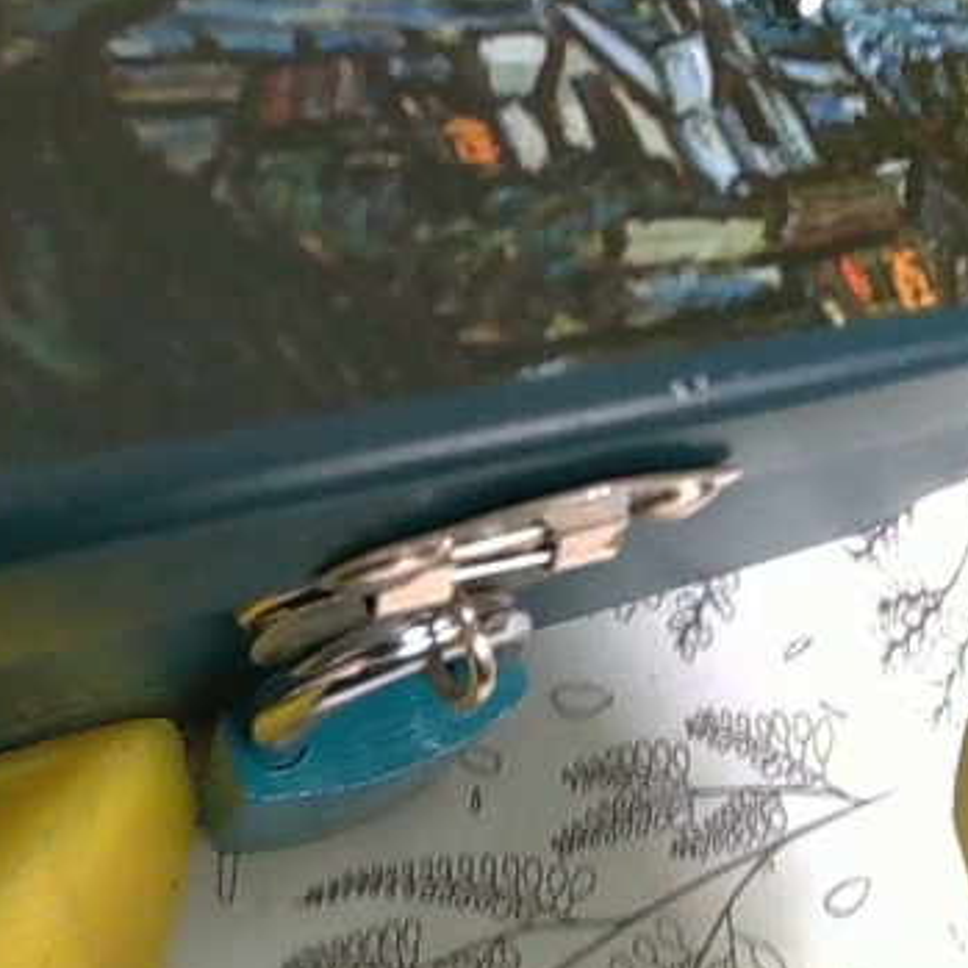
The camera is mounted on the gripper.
Sideways and up-down adjustment to point the claw at the painted box at (489, 170)? Reply in plain English.
0.5 cm to the left and 5.7 cm up.

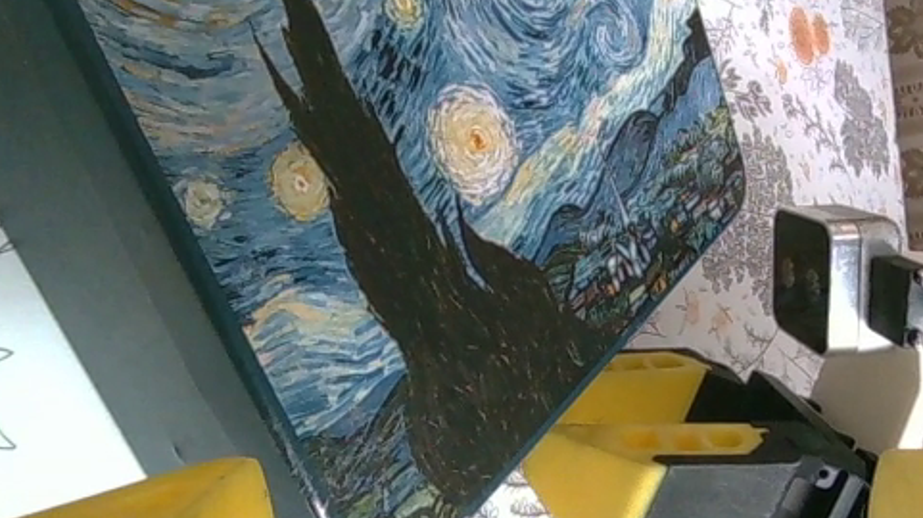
Sideways and up-down adjustment to point the claw at the Starry Night box at (417, 98)? Reply in plain English.
2.8 cm to the left and 3.1 cm up.

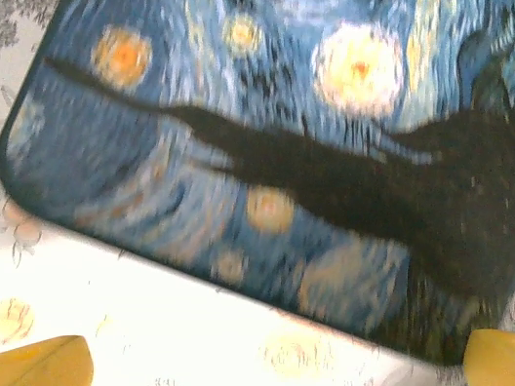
Sideways and up-down adjustment to point the claw at the painted box at (279, 152)? Reply in plain English.
0.0 cm to the left and 4.5 cm up.

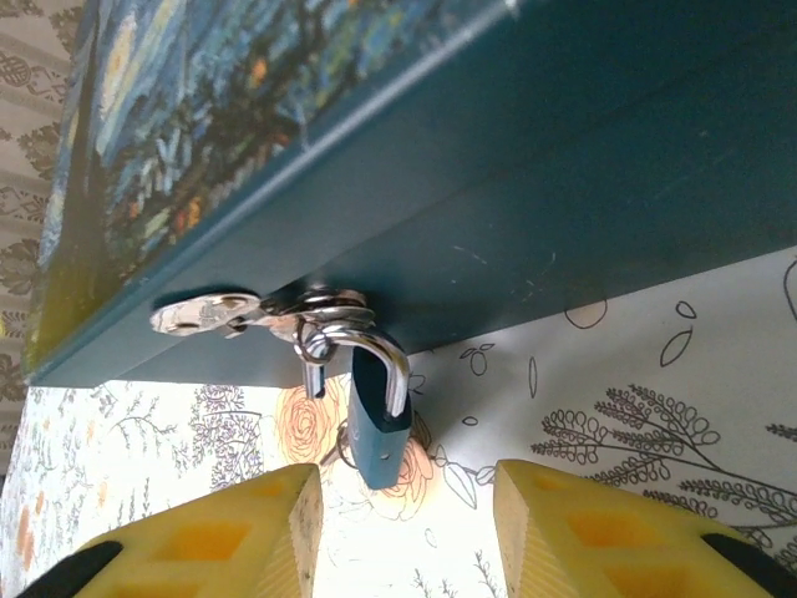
Sideways and up-down adjustment to point the claw at the padlock at (374, 424)? Reply in plain English.
0.7 cm to the left and 0.6 cm up.

